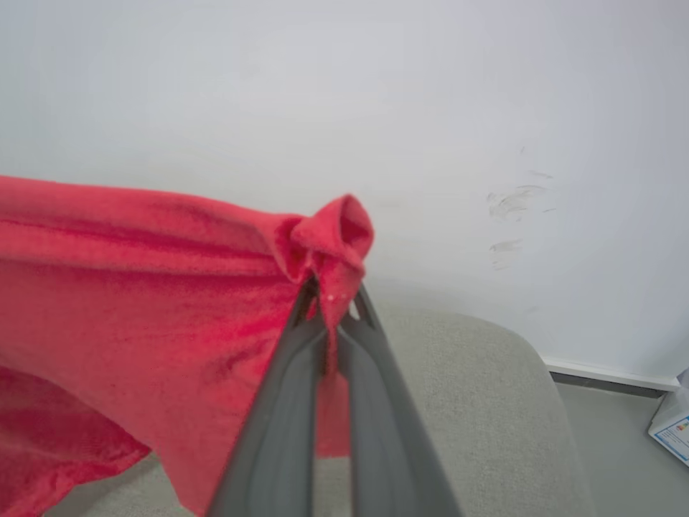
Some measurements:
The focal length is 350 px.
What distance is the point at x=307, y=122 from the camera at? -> About 53.2 cm.
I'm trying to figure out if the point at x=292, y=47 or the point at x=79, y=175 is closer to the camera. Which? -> The point at x=292, y=47.
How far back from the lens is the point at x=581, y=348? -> About 77.7 cm.
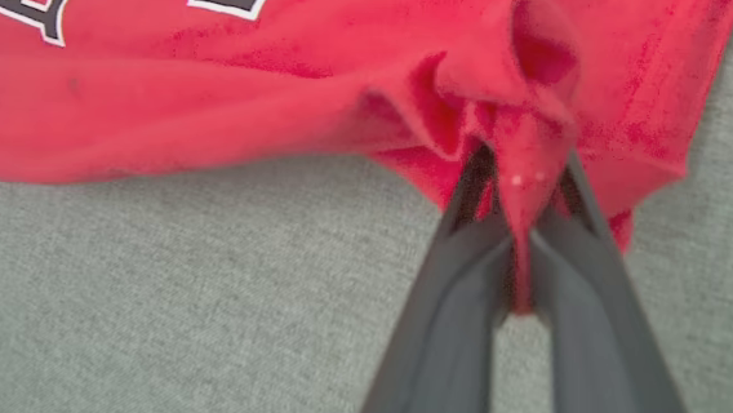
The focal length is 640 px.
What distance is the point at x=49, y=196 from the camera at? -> About 23.7 cm.
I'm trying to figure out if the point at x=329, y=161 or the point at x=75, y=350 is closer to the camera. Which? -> The point at x=329, y=161.
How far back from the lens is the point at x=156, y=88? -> About 20.5 cm.
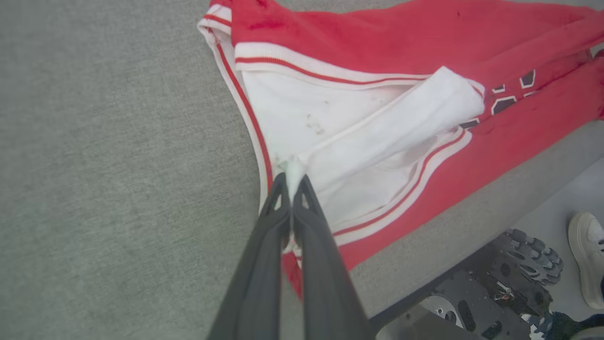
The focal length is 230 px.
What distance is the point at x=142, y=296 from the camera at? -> About 13.3 cm.
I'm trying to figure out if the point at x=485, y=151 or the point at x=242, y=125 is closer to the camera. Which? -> The point at x=242, y=125.
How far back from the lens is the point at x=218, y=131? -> About 15.3 cm.
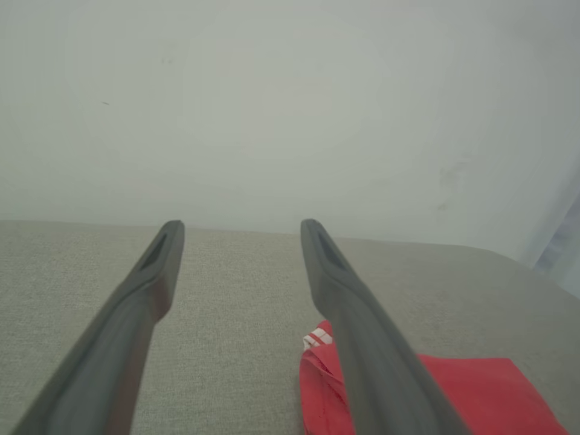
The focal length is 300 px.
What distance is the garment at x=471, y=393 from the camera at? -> About 25.8 cm.
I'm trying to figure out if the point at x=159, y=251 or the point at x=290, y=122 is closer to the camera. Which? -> The point at x=159, y=251.
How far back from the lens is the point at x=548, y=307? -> About 46.7 cm.
